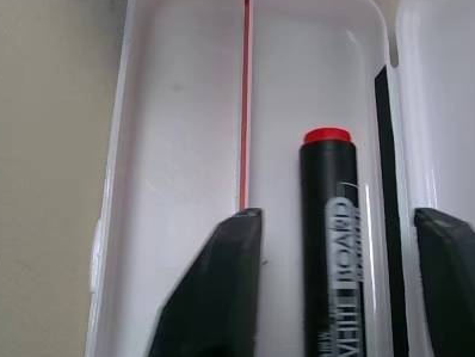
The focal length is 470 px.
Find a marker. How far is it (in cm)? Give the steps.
Pixel: (333, 260)
Opposite edges: (304, 287), (362, 285)
Apparent span = √((362 − 304)² + (287 − 285)²) = 58 px
True span ≈ 1.6 cm
Distance = focal length × true span / apparent span = 470 × 1.6 / 58 = 13.0 cm
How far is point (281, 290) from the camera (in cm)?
13.5
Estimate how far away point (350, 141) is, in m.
0.146
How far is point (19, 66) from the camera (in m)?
0.141
